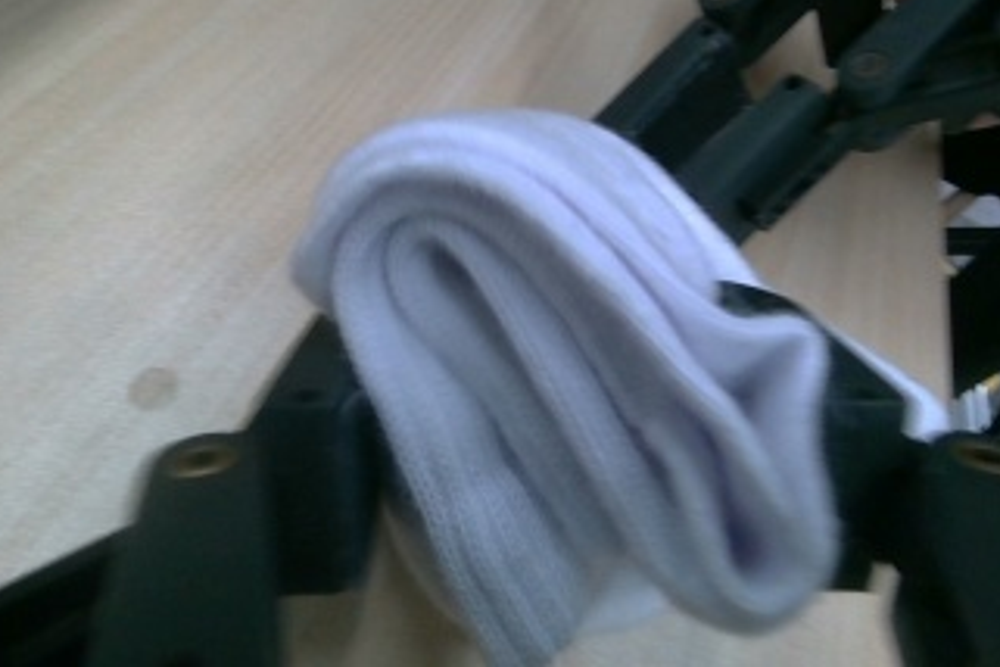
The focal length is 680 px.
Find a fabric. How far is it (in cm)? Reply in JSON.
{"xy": [596, 409], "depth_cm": 7.3}
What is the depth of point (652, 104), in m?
0.133
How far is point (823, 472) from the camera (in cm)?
7.1
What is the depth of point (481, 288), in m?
0.076
